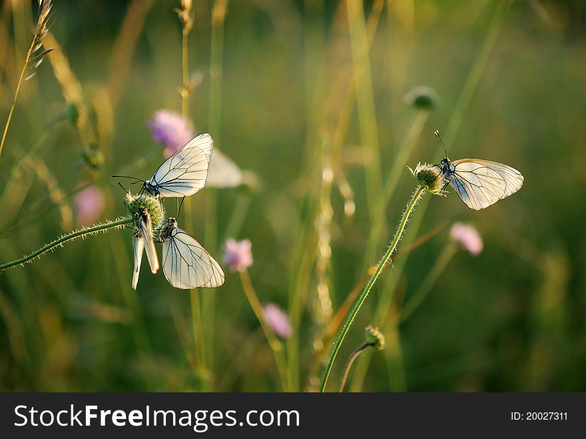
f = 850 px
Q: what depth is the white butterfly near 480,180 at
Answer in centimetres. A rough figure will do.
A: That's 40 cm.
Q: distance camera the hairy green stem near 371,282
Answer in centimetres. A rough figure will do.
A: Roughly 34 cm from the viewpoint.
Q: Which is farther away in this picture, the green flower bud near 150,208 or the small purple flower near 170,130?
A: The small purple flower is deeper.
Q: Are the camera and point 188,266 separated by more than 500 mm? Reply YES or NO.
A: NO
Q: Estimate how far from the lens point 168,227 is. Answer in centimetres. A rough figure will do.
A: Estimated at 38 cm.
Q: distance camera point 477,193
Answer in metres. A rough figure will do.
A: It's 0.40 m away.
